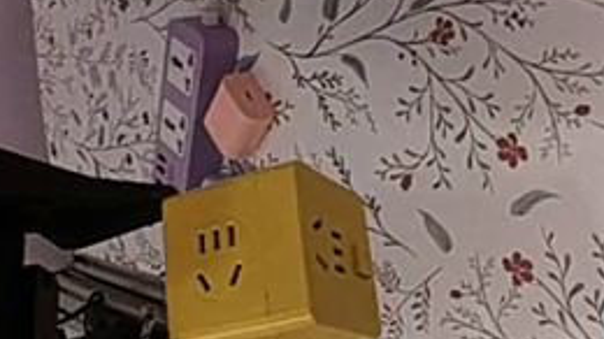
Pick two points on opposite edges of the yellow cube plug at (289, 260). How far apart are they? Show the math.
True size ≈ 7.3 cm
Edge pixels: (167, 277), (369, 250)
Size in pixels = √((369 − 167)² + (277 − 250)²) = 204 px
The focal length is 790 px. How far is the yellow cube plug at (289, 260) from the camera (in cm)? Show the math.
Depth = focal length × true size / size in pixels = 790 × 7.3 / 204 = 28.3 cm
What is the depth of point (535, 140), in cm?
39.1
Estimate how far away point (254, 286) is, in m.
0.256
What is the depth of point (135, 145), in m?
0.683
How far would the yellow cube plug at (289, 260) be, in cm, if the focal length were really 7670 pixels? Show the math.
Depth = focal length × true size / size in pixels = 7670 × 7.3 / 204 = 274.5 cm
